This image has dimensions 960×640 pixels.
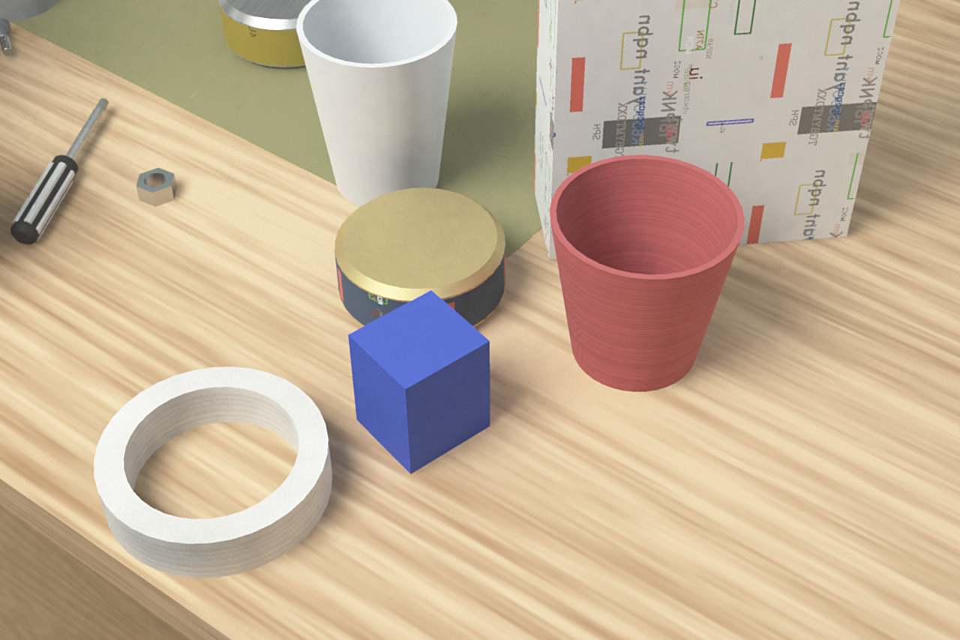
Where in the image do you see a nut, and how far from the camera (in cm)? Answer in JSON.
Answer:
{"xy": [156, 186], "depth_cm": 77.3}

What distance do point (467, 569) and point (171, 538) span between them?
0.124 meters

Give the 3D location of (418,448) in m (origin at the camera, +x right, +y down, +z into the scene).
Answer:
(-0.027, 0.057, 0.631)

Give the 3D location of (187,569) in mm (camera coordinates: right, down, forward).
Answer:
(-123, 105, 595)

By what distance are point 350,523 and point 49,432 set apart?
0.504 feet

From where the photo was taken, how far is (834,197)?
0.733m

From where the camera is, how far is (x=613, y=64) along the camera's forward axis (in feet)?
2.168

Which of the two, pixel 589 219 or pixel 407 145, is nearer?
pixel 589 219

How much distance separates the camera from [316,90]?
2.390ft

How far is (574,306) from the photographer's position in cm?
64.9

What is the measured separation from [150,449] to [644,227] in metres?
0.256

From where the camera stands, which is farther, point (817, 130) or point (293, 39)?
point (293, 39)

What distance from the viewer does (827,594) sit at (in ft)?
1.937

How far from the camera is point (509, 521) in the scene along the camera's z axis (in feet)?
2.032

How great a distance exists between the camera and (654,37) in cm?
65.3

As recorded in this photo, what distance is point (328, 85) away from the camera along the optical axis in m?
0.714

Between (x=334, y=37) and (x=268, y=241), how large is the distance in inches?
4.52

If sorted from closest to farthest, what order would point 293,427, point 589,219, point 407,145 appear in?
point 293,427
point 589,219
point 407,145
